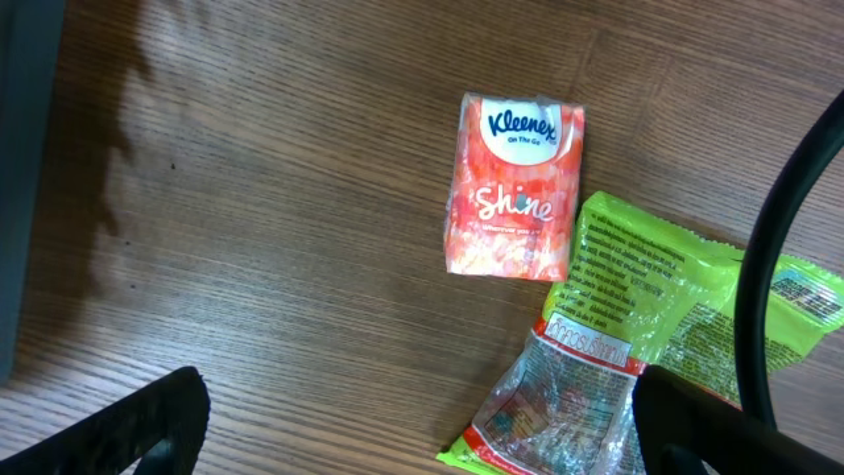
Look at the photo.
Is the packet @ (520, 136) inside 8 inches of the manipulator's finger tips? Yes or no?
yes
